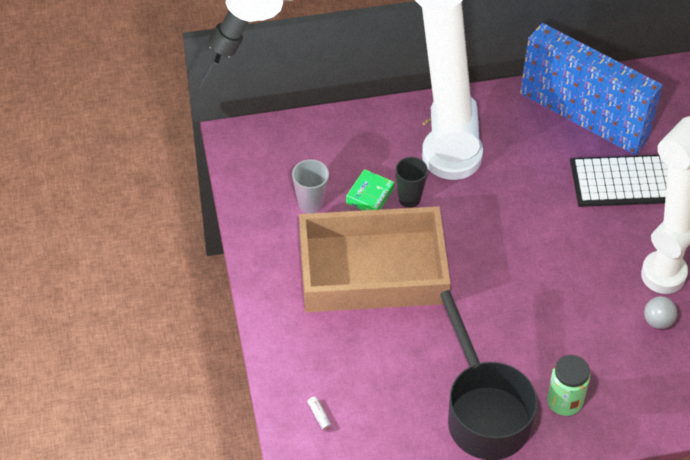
Distance, the box located at (589, 88) to the keyboard located at (619, 180), in meters?
0.21 m
What's the depth to the box located at (589, 88), in meters?
3.47 m
What's the camera depth reading for the keyboard located at (619, 180), in meters?
3.46 m
Which lies at the greater depth: the cup located at (310, 185) or the spot at pixel (57, 309)?
the spot at pixel (57, 309)
Which is nearest the camera out of the spot at pixel (70, 338) and the spot at pixel (482, 337)?
the spot at pixel (482, 337)
In the actual world, the cup located at (310, 185) is how far from the spot at pixel (452, 308), in meters?
0.48 m
Between the spot at pixel (290, 264) and the spot at pixel (133, 64), which is nearer the lens?
the spot at pixel (290, 264)
